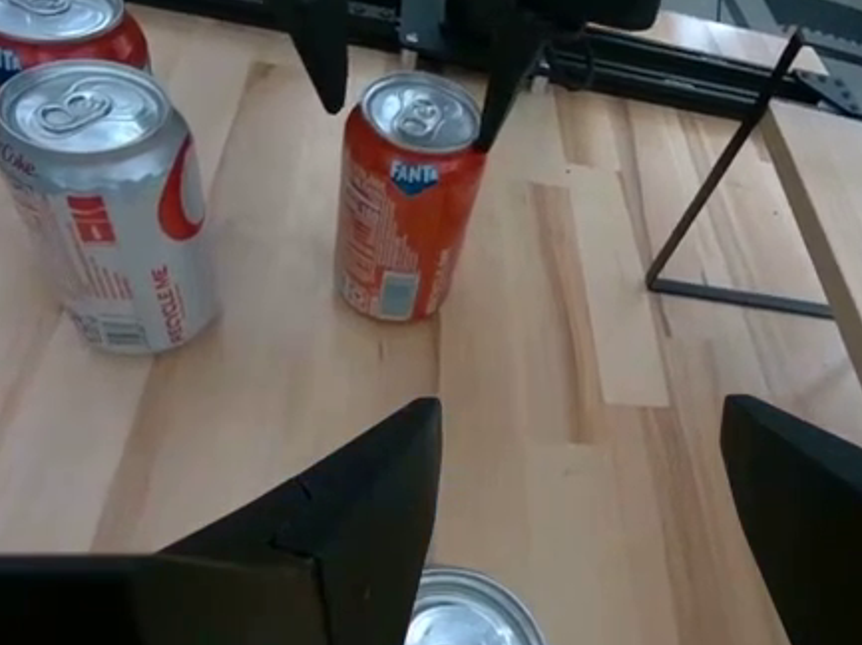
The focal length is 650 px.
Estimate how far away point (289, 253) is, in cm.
36.6
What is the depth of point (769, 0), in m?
2.91
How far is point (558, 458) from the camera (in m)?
0.33
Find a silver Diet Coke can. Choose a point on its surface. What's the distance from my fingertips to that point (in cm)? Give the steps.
Where the fingertips would meet: pixel (592, 419), depth ≈ 10.9 cm
Silver Diet Coke can: pixel (106, 206), depth ≈ 23.1 cm
Forward = object depth - fingertip depth = 23.1 - 10.9 = 12.2 cm
Right of the fingertips ≈ -16.3 cm
Down from the fingertips ≈ -5.6 cm
Total distance = √(forward² + right² + down²) = √(12.2² + (-16.3)² + (-5.6)²) = 21.1 cm
